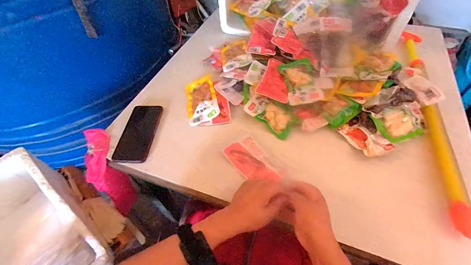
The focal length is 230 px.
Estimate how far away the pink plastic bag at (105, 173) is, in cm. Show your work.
Edge pixels: (84, 130), (126, 215)
Actual span across the line of sight ≈ 22.3 cm
Span in the image = √((126 − 84)² + (215 − 130)²) = 95 px
Distance from the camera = focal length × actual span / span in the image = 230 × 22.3 / 95 = 54.0 cm
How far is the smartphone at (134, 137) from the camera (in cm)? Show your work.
Edge pixels: (151, 105), (127, 162)
Actual span across the line of sight ≈ 14.9 cm
Span in the image = √((151 − 127)² + (162 − 105)²) = 62 px
Distance from the camera = focal length × actual span / span in the image = 230 × 14.9 / 62 = 55.3 cm
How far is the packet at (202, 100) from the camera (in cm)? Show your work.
Edge pixels: (195, 80), (205, 122)
Actual span across the line of sight ≈ 11.4 cm
Span in the image = √((205 − 195)² + (122 − 80)²) = 43 px
Distance from the camera = focal length × actual span / span in the image = 230 × 11.4 / 43 = 61.0 cm
